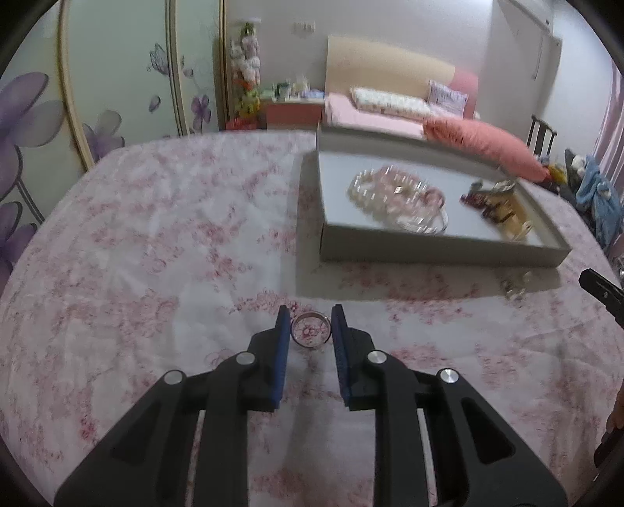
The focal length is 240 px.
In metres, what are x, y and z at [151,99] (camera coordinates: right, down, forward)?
(-0.806, -0.776, 0.808)

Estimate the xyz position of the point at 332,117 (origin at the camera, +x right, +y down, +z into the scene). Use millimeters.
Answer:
(134, -865, 1340)

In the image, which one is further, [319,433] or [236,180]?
[236,180]

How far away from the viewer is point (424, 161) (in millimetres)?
303

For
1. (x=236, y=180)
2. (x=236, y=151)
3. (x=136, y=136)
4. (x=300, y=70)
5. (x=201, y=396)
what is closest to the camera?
(x=201, y=396)

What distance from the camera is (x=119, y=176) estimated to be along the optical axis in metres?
0.258

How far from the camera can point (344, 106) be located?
149.6cm

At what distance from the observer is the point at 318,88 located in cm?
172.1

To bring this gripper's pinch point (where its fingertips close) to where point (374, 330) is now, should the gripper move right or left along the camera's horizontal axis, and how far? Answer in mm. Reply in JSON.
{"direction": "right", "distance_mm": 39}

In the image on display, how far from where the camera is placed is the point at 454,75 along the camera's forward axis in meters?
1.435

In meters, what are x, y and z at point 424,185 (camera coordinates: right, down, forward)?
(0.123, -0.076, 0.234)

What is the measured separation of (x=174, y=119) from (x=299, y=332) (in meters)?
1.506

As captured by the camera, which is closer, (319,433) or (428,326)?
(319,433)

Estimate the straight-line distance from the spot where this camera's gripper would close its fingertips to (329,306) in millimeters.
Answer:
23

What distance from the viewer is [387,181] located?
22.8 centimetres

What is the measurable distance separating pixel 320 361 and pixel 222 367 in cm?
7.0

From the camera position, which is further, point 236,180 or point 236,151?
point 236,151

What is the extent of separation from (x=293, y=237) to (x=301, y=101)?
1771mm

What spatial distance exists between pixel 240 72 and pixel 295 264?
2.011 meters

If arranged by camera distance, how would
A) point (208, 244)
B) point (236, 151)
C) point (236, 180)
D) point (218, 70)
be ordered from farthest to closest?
point (218, 70) → point (236, 151) → point (236, 180) → point (208, 244)

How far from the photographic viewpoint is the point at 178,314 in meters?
0.137

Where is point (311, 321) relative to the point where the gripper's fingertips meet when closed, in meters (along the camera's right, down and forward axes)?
(0.000, 0.006, 0.013)

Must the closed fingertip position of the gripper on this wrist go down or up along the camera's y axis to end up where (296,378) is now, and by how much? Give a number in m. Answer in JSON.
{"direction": "down", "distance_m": 0.033}

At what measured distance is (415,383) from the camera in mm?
66

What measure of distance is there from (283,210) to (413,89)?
7.231ft

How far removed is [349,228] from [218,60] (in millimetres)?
2130

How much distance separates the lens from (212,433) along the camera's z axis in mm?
45
